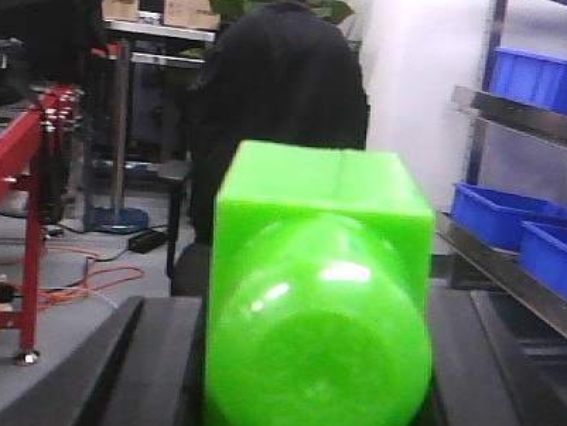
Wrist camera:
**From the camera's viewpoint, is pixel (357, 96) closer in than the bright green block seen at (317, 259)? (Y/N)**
N.

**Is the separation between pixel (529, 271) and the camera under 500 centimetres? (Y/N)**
Y.

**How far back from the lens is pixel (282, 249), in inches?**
Approximately 3.5 inches.

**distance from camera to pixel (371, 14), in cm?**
Approximately 308.3 centimetres.

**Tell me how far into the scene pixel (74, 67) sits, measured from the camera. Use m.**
Approximately 2.352 metres.

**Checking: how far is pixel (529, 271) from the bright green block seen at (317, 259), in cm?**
Approximately 240.5 centimetres.

